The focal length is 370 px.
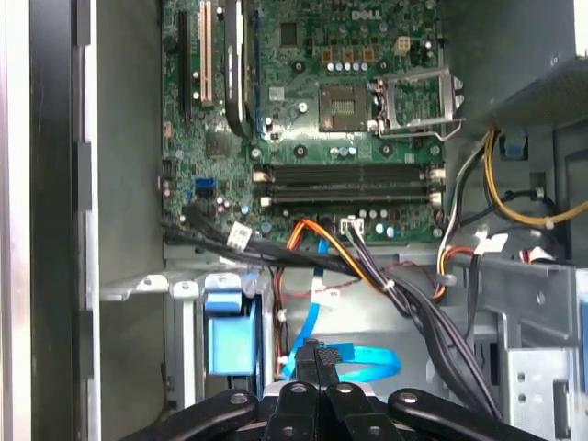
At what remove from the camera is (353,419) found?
9.3 centimetres

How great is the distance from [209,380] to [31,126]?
0.14 m

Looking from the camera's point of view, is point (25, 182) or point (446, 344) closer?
point (446, 344)

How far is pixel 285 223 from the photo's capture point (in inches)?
12.37

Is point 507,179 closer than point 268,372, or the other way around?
point 268,372

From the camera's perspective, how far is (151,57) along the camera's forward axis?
0.30m

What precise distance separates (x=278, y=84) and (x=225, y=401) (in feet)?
0.91

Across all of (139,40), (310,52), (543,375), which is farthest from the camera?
(310,52)

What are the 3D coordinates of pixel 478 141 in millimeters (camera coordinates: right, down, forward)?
(169, -76, 328)

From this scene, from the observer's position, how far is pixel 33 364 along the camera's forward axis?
15.7 centimetres

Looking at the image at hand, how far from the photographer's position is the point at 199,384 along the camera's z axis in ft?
0.59

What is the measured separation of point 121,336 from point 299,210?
0.16 meters

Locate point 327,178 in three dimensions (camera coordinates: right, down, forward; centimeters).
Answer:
(3.0, -3.9, 30.8)

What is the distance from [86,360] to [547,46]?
0.28 metres

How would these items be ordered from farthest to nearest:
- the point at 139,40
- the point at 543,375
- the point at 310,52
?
the point at 310,52, the point at 139,40, the point at 543,375

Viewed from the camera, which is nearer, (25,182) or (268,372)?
(268,372)

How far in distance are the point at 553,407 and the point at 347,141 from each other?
229 mm

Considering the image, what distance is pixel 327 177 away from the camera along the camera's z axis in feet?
1.01

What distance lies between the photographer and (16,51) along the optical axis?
335 millimetres

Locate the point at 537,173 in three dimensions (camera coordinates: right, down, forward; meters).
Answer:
(0.224, -0.047, 0.329)

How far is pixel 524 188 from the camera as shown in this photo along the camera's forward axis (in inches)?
12.93

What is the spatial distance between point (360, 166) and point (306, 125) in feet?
0.20

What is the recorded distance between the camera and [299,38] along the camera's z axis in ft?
1.05
